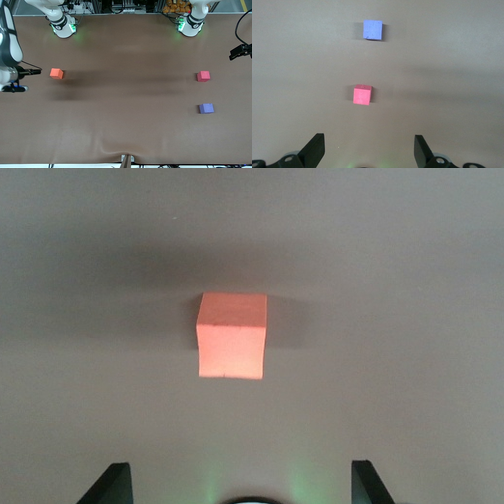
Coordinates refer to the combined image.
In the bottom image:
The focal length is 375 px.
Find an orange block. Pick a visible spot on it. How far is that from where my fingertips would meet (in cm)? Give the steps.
Where the fingertips would meet: at (242, 467), depth ≈ 16.4 cm
Orange block: at (232, 336), depth ≈ 33.1 cm
Ahead = object depth - fingertip depth = 33.1 - 16.4 = 16.7 cm
Right of the fingertips ≈ -1.9 cm
Down from the fingertips ≈ -5.6 cm
Straight-line distance = sqrt(ahead^2 + right^2 + down^2) = sqrt(16.7^2 + (-1.9)^2 + (-5.6)^2) = 17.7 cm
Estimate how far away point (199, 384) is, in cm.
44.3
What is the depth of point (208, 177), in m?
0.304
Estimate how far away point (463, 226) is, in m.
0.325
